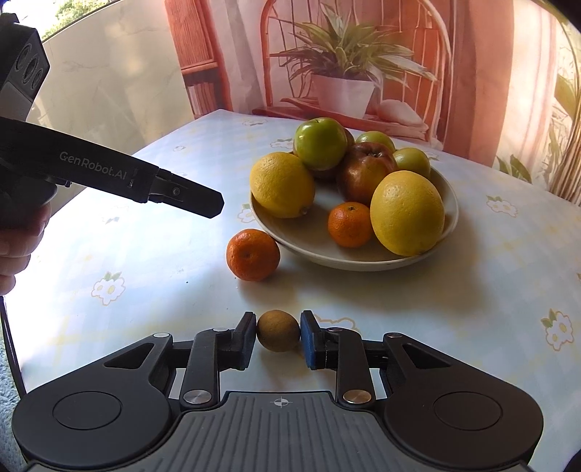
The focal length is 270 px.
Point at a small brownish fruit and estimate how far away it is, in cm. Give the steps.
Position in the image: (277, 328)
Edge pixels: (278, 310), (278, 352)
Size in pixels = 352 - 310 = 42 px
Physical size ≈ 2.1 cm
Depth = focal length * physical size / size in pixels = 270 * 2.1 / 42 = 13.5 cm
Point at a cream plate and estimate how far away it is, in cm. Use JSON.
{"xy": [305, 236], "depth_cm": 22.7}
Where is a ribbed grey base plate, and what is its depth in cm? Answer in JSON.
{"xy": [257, 431], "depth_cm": 4.6}
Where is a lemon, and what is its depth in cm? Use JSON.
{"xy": [406, 208], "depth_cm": 15.4}
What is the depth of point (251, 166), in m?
0.34
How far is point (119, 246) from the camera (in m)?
0.26
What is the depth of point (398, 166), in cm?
23.3
